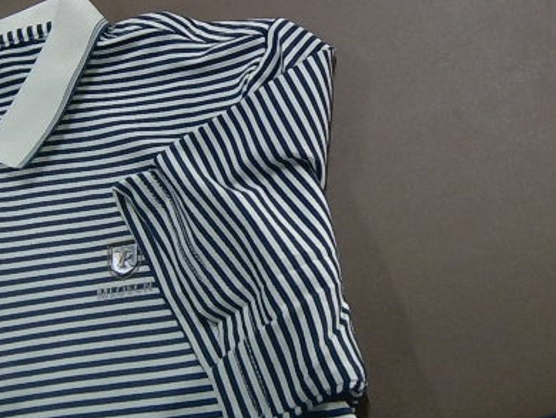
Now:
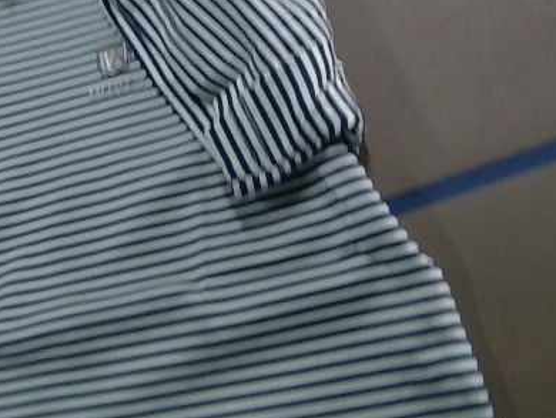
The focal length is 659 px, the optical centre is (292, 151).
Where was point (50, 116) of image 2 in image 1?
[56, 312]
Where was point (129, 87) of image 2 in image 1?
[136, 292]
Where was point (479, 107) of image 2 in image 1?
[480, 368]
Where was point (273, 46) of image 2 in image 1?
[281, 286]
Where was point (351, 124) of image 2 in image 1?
[353, 384]
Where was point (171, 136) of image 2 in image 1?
[174, 353]
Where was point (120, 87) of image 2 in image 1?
[128, 291]
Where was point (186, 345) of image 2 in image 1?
out of view
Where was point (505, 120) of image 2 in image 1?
[505, 386]
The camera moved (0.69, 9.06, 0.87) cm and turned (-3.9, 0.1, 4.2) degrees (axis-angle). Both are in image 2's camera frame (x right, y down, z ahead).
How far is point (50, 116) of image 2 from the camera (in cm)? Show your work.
Match in image 1: (56, 312)
Lens distortion: small
With the camera's turn undone = (56, 312) rotated by (3.9, -0.1, -4.2) degrees = (69, 282)
Shift in y = 282 − 116 = 166 px
Pixels from centre = 282 − 151 = 131 px
Depth = (focal length × move down − pixels from centre × move ahead) / shift = (659 × 9.06 − 131 × 0.87) / 166 = (5970.54 − 113.97) / 166 = 5856.57 / 166 = 35.3 cm
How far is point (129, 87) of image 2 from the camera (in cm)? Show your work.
Match in image 1: (136, 292)
Lens distortion: small
With the camera's turn undone = (136, 292) rotated by (3.9, -0.1, -4.2) degrees = (146, 257)
Shift in y = 257 − 87 = 170 px
Pixels from centre = 257 − 151 = 106 px
Depth = (focal length × move down − pixels from centre × move ahead) / shift = (659 × 9.06 − 106 × 0.87) / 170 = (5970.54 − 92.22) / 170 = 5878.32 / 170 = 34.6 cm
